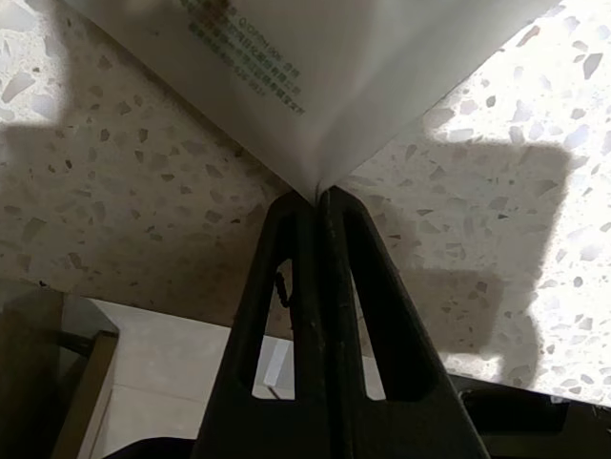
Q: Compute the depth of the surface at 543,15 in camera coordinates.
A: Roughly 10.8 cm.
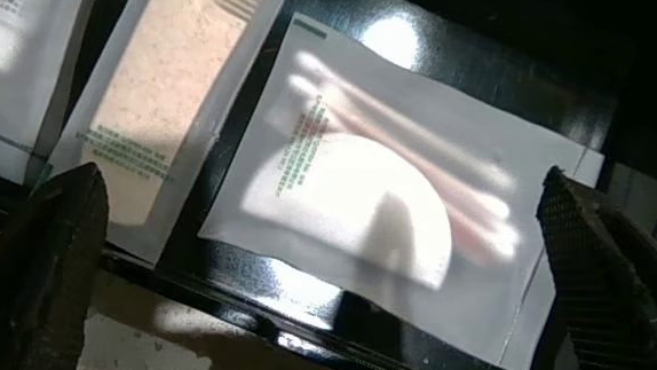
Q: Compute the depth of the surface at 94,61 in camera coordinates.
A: Roughly 20.2 cm.
